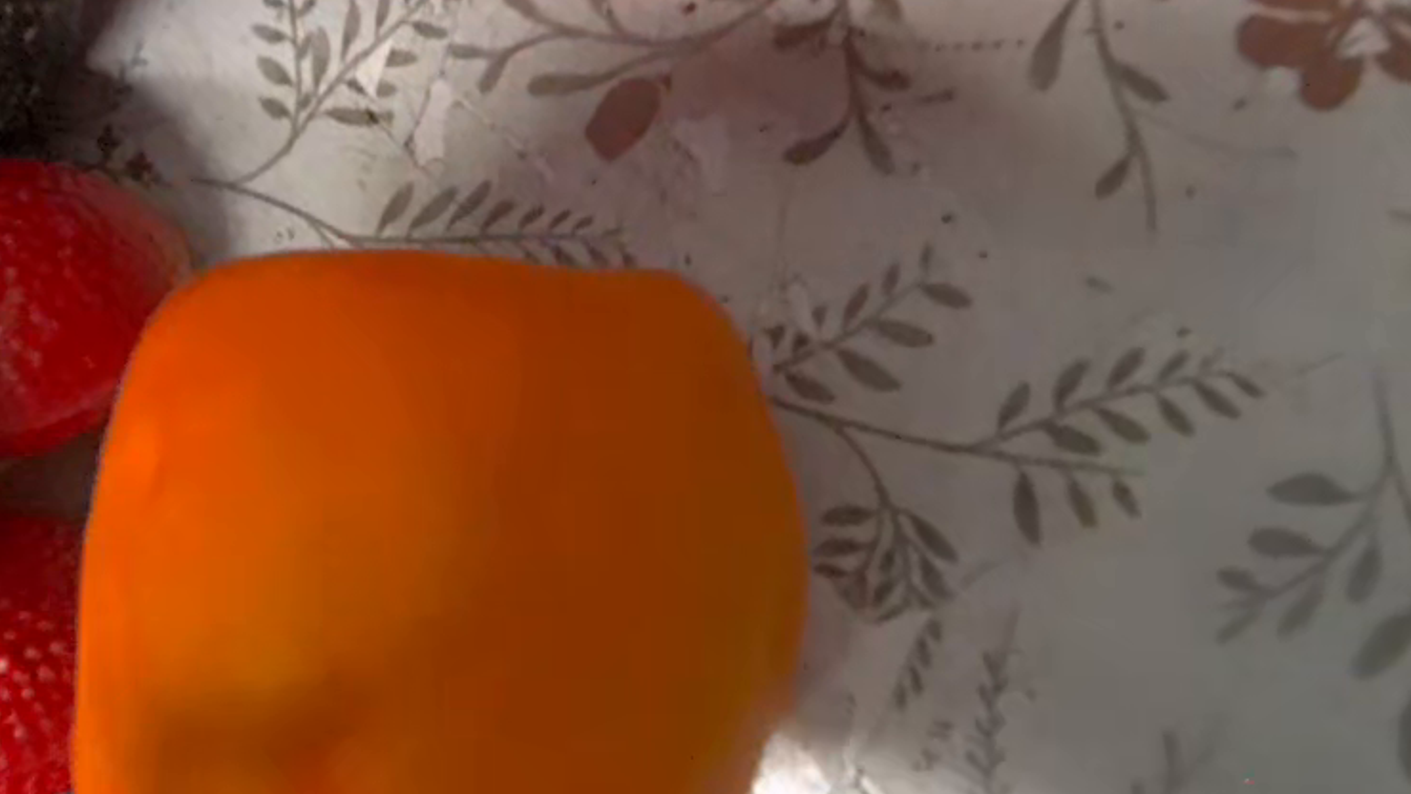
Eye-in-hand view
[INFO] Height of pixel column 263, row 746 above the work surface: 7 cm
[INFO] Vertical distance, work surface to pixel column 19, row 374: 3 cm
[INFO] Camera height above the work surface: 16 cm
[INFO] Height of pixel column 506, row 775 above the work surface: 6 cm
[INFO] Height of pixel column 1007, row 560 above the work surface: 0 cm
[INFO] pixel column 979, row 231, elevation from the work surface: 0 cm
